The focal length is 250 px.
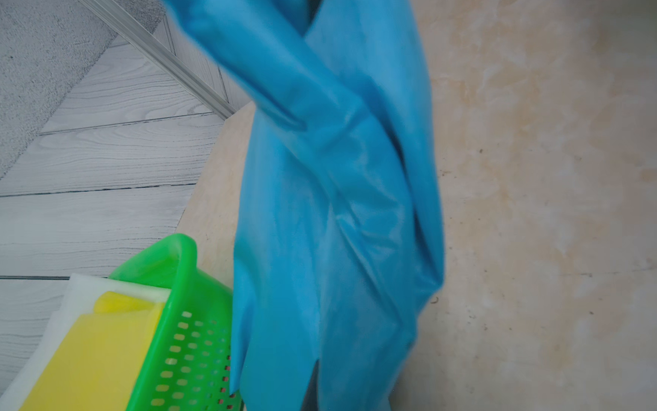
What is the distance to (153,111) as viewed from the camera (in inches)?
22.92

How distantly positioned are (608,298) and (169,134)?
2.355ft

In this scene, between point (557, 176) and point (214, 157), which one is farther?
point (214, 157)

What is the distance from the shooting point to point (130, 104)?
0.555 m

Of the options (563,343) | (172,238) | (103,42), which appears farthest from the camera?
(103,42)

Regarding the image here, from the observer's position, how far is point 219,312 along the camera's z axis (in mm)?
198

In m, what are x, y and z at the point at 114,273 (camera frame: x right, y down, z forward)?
(-0.261, 0.079, 0.304)

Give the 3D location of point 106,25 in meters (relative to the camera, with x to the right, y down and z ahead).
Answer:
(-0.457, -0.344, 0.548)

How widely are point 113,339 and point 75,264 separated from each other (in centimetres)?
36.0

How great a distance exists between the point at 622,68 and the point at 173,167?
68.5cm

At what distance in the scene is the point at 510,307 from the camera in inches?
5.07

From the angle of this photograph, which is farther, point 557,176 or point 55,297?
point 55,297

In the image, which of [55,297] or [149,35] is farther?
[149,35]

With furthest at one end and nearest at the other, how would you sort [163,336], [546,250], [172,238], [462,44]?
1. [462,44]
2. [172,238]
3. [163,336]
4. [546,250]

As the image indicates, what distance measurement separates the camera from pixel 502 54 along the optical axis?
0.696 feet

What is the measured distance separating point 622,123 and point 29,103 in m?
0.752

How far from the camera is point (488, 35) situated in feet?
0.758

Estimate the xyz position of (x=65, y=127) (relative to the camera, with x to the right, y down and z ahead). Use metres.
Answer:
(-0.483, -0.133, 0.478)

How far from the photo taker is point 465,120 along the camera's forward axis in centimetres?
20.2

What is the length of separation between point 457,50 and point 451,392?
264 millimetres

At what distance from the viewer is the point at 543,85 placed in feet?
0.580

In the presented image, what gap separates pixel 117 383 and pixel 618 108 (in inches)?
14.23

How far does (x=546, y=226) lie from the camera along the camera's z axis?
5.38 inches
